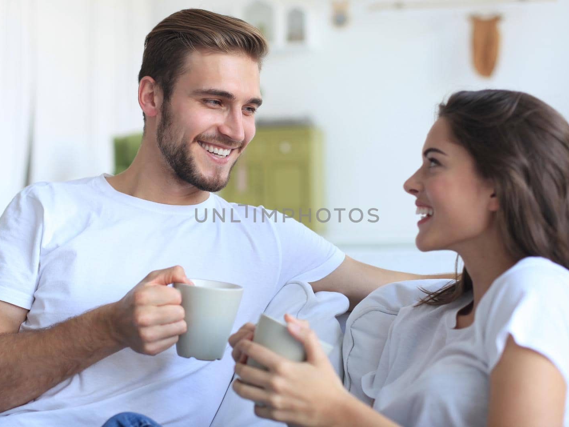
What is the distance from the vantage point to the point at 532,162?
3.01 feet

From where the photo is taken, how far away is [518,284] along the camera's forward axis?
833 millimetres

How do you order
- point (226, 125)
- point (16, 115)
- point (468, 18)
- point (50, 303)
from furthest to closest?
point (468, 18) > point (16, 115) > point (226, 125) > point (50, 303)

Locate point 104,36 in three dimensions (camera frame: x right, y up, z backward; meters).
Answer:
(-1.40, 1.38, -4.68)

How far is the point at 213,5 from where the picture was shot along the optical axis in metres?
5.89

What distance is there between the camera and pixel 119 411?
1.23 metres

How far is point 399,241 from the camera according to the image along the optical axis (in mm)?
5529

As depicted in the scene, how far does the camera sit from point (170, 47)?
1574 mm

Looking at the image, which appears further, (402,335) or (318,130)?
(318,130)

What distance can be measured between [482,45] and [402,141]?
110 cm

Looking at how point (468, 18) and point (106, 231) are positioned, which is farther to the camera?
point (468, 18)

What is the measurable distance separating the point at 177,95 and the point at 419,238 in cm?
81

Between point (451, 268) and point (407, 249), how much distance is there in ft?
9.25

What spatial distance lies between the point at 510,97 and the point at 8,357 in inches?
40.4

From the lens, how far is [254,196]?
18.5ft

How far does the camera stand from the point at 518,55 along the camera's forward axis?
5.41 meters

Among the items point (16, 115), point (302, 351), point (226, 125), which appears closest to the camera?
point (302, 351)

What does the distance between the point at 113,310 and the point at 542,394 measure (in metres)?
0.70

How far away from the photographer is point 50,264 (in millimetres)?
1329

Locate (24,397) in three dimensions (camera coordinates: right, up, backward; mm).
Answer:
(-514, -365, -1192)

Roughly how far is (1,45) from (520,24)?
4.29 m

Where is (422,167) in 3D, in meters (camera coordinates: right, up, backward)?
(0.24, 0.08, -1.06)

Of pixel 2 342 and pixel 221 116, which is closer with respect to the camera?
pixel 2 342
